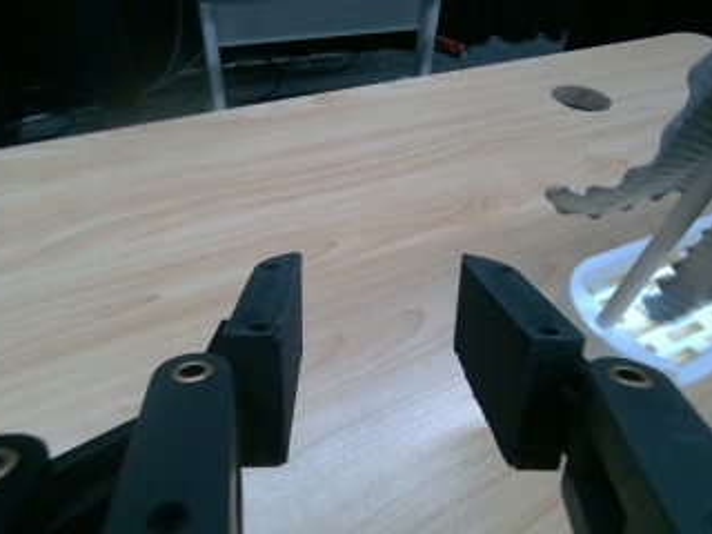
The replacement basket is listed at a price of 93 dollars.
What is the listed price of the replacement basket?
93 dollars
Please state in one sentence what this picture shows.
The picture shows the black jaws of a gripper held open above a light wood-grain table, with a white basket and a wavy grey object at the right.
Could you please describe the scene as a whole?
Two black gripper jaws extend over a pale wooden tabletop that is largely bare. At the right are a white openwork basket, a slim pale rod and a grey object with wavy edges. Beyond the table, the background is dark, with a pale frame and some cables visible.
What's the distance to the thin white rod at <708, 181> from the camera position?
around 6.0 inches
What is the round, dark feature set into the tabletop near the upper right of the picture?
A round hole or cover in the tabletop
